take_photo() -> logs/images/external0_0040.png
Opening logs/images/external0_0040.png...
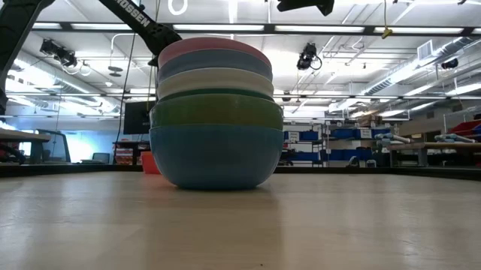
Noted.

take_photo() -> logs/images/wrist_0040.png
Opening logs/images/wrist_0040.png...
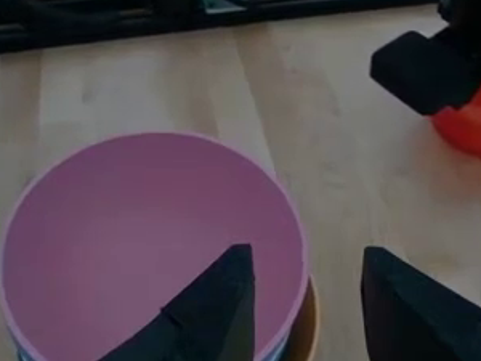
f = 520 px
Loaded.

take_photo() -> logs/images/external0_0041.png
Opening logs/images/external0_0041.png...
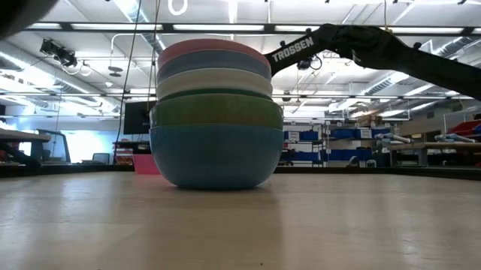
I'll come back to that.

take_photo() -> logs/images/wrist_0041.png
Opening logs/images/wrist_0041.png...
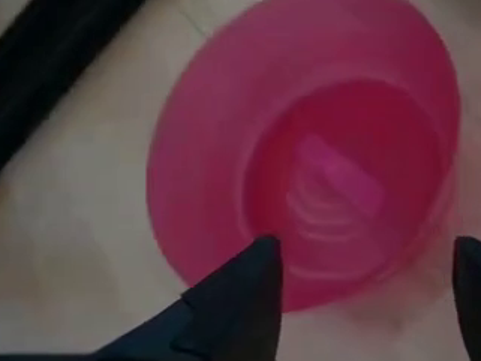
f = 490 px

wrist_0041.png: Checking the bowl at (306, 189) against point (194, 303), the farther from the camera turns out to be the bowl at (306, 189).
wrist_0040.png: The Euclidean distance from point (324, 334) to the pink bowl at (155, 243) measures 15.5 cm.
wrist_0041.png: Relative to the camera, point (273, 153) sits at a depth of 22.5 cm.
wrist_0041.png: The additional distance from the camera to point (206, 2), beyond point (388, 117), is 10.2 cm.
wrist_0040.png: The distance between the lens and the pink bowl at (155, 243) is 31.8 cm.
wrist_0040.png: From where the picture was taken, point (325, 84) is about 55.9 cm away.
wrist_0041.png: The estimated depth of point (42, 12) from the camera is 36.9 cm.
